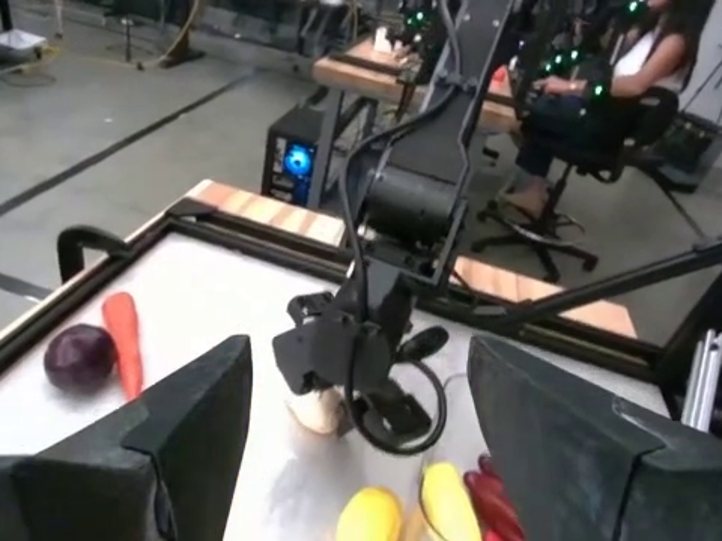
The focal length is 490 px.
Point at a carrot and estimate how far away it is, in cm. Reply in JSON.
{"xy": [119, 310], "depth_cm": 54.7}
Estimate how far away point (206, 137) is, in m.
3.308
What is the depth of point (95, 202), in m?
2.404
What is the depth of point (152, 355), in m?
0.544
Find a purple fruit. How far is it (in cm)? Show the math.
Pixel: (81, 352)
Edges: (80, 325), (80, 391)
Size in the image = 391 − 325 = 66 px
Real size ≈ 6.4 cm
Depth = focal length × real size / size in the image = 490 × 6.4 / 66 = 47.5 cm
